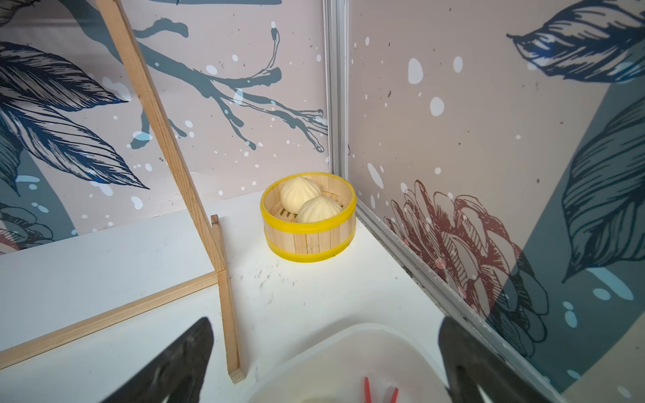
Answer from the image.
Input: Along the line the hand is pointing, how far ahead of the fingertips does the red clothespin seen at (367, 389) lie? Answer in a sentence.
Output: The gripper's remaining advance to be level with the red clothespin seen at (367, 389) is 5.0 centimetres.
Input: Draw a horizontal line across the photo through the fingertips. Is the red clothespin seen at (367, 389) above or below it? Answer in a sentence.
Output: In the photo, the red clothespin seen at (367, 389) is below the fingertips.
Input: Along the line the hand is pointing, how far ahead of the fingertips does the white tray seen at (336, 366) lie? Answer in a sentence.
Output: The gripper's remaining advance to be level with the white tray seen at (336, 366) is 5.5 centimetres.
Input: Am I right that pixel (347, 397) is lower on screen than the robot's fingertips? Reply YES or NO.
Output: YES.
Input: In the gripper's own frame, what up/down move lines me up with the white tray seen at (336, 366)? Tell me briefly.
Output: It's 12.6 centimetres down in the gripper's frame.
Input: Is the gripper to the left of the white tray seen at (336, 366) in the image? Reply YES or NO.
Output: YES
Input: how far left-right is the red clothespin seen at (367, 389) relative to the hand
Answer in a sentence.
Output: Compared with the fingertips, the red clothespin seen at (367, 389) sits off to the side by 3.9 centimetres to the right.
